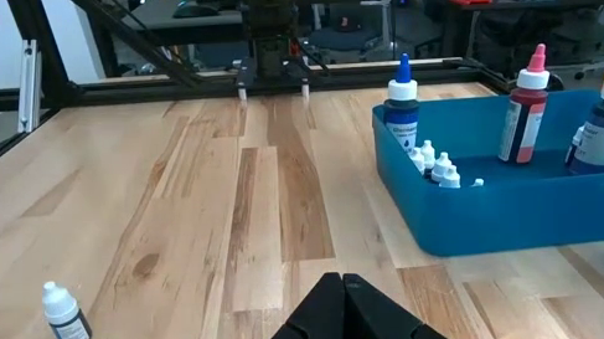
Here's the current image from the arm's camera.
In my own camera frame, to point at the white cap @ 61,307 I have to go down.
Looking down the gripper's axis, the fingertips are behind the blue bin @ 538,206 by 7.3 in.
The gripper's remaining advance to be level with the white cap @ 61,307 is 4.5 in.
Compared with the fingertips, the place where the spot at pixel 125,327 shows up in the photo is lower.
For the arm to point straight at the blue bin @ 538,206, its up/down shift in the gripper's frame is 1.5 in down.
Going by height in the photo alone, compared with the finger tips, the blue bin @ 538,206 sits higher.
